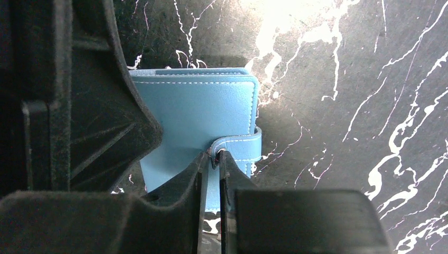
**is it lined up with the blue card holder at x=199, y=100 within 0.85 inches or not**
No.

